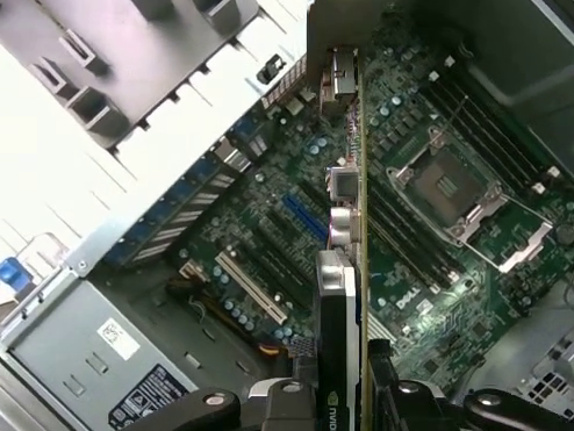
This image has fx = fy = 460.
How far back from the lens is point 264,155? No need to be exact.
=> I'd estimate 43 cm.
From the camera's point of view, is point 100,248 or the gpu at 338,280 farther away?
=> Point 100,248 is more distant.
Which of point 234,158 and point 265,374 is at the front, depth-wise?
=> That would be point 234,158.
